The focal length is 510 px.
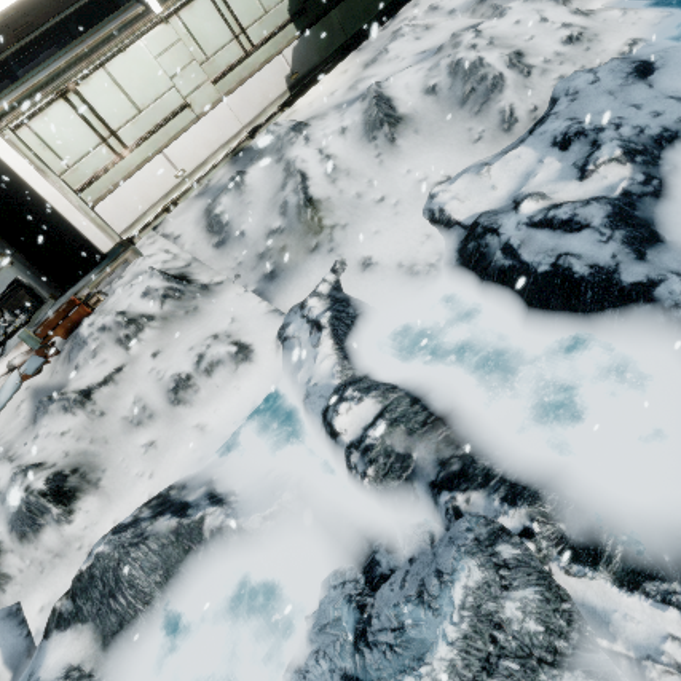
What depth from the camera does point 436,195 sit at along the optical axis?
25.1ft

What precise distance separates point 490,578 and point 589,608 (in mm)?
677

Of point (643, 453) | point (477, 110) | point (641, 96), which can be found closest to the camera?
point (643, 453)

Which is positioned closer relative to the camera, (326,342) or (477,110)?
(326,342)

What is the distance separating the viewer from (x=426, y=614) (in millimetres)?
3702

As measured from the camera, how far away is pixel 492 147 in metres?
7.83

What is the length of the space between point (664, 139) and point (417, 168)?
3579 mm

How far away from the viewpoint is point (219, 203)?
32.1 feet

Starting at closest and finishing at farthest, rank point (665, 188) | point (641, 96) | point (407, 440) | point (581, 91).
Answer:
1. point (407, 440)
2. point (665, 188)
3. point (641, 96)
4. point (581, 91)

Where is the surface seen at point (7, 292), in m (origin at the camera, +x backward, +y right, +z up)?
(-14.66, -9.10, 1.37)

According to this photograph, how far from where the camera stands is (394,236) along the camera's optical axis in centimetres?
760

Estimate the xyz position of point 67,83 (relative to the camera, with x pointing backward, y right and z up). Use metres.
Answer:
(-9.49, -4.97, 4.74)

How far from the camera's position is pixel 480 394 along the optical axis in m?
5.38

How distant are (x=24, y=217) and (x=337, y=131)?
6094 millimetres

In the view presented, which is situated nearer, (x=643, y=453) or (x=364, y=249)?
(x=643, y=453)

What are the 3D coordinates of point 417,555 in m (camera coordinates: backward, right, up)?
(-4.40, 0.67, -1.81)

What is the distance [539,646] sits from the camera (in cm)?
346

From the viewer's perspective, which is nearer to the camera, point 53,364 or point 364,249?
point 364,249

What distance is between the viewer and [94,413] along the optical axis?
753 cm

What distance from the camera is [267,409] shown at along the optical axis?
7187 mm

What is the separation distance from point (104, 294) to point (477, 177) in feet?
22.3

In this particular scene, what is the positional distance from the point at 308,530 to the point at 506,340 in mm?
2956

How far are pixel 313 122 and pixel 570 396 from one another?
24.6ft
